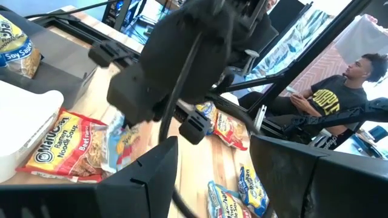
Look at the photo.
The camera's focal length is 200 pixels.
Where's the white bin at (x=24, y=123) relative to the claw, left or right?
Left, no doubt.
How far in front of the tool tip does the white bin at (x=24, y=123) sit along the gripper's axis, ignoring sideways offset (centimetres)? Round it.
Around 14 cm to go.
